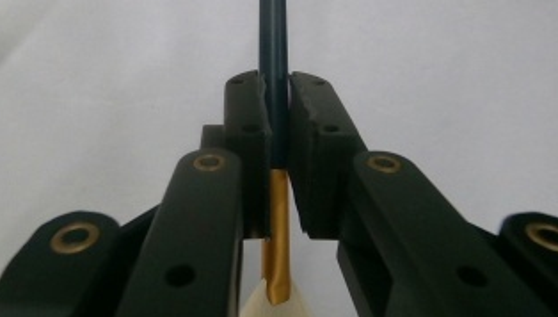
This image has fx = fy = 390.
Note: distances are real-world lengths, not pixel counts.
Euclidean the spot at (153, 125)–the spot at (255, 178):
3.6in
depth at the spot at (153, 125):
6.4in
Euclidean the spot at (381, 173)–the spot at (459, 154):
5.0in
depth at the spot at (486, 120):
7.8in
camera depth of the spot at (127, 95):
6.4in
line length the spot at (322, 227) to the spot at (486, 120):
5.7in
